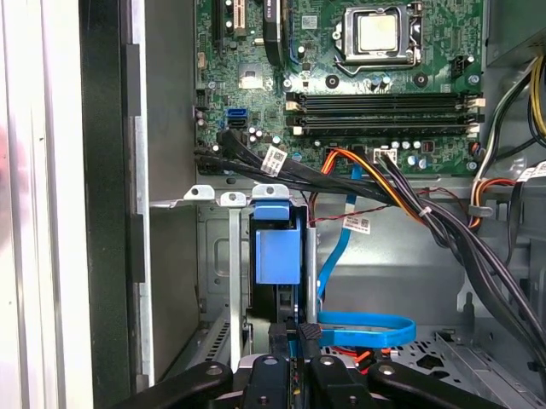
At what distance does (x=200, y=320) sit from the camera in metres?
0.323

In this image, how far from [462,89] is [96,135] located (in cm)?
28.6

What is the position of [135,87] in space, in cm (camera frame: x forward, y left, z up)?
(15.2, 6.2, 5.5)

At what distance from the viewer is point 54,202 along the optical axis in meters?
0.337

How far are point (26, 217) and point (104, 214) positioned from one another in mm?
259

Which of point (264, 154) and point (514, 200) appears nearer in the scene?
point (514, 200)

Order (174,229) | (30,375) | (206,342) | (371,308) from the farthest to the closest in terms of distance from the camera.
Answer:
(30,375)
(371,308)
(206,342)
(174,229)

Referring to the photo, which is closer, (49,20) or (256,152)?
(256,152)

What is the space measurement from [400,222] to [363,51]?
6.12 inches

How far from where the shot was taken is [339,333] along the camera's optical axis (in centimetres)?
16.4

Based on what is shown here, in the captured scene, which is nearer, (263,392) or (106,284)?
(263,392)

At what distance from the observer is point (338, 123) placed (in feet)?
0.936

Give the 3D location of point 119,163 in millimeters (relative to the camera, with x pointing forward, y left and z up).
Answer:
(148, 67, 20)

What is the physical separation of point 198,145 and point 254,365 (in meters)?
0.226

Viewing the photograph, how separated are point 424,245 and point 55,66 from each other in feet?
1.303

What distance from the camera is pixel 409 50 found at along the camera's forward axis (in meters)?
0.285

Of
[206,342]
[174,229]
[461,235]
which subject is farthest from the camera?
[206,342]

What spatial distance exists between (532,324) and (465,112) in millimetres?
169

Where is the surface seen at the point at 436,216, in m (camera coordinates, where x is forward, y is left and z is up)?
(0.242, -0.118, -0.005)

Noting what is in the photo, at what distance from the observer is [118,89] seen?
0.147 m

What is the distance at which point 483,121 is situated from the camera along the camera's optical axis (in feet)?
0.886

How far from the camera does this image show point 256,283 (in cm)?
16.7

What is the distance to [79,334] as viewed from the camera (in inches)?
13.48
